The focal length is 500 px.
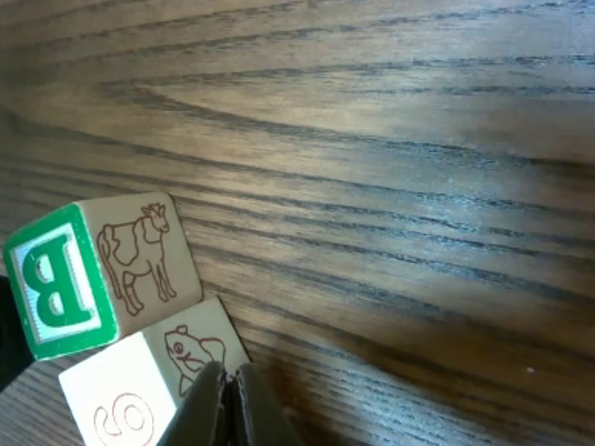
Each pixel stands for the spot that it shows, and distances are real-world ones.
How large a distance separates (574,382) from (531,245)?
0.081ft

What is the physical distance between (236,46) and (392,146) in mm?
42

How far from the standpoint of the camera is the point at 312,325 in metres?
0.11

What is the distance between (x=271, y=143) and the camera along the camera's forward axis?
0.364ft

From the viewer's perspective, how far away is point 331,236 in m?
0.11

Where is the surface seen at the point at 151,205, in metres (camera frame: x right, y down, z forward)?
(-0.035, -0.004, 0.115)

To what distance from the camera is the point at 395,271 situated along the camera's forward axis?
0.10 m

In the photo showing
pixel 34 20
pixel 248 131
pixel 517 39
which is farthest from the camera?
pixel 34 20

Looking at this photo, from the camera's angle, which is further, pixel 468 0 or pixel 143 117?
pixel 143 117

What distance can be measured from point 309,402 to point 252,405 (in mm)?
44

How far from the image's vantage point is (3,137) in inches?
5.78

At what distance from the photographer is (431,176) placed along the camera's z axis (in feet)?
0.32

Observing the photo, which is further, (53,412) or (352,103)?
(53,412)

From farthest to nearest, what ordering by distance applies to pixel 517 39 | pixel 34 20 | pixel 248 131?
1. pixel 34 20
2. pixel 248 131
3. pixel 517 39

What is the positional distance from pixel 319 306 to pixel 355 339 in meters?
0.01

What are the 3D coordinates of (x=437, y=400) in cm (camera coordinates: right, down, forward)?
(2.7, 3.5, 10.4)

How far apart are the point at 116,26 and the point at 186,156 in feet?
0.13

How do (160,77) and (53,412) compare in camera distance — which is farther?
(53,412)

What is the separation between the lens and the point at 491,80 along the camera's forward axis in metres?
0.09

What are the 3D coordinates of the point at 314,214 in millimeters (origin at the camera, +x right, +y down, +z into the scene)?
(3, -2, 109)

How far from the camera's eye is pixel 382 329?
10.6cm

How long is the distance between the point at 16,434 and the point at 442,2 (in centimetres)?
18.1

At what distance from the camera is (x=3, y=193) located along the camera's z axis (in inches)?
5.90
